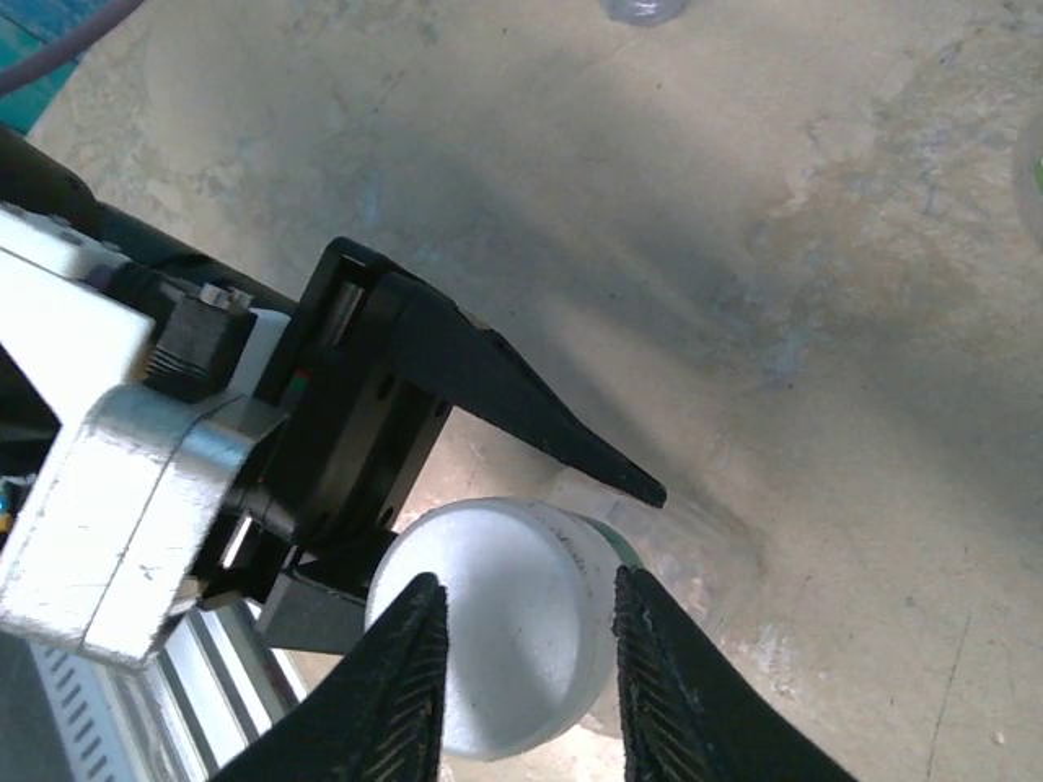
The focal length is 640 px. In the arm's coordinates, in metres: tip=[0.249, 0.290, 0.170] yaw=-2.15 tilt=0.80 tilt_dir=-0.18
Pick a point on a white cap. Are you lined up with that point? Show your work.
White cap: at (527, 571)
Spot straight below the gripper: (536, 603)
Error right in the picture ≈ -0.002 m
Error up in the picture ≈ 0.005 m
Picture right, in the arm's axes = (cos(yaw), sin(yaw)) = (cos(-2.15), sin(-2.15)) = (-0.547, -0.837)
Picture up, in the arm's axes = (-sin(yaw), cos(yaw)) = (0.837, -0.547)
Move = error right × picture right + error up × picture up = -0.002 × (-0.547, -0.837) + 0.005 × (0.837, -0.547) = (0.005, -0.001) m
New position = tip + move = (0.249, 0.290) + (0.005, -0.001) = (0.254, 0.289) m
Length of the move = √(0.005² + (-0.001)²) = 0.005 m
Lined up (within 0.02 m)? 0.005 < 0.02, so yes
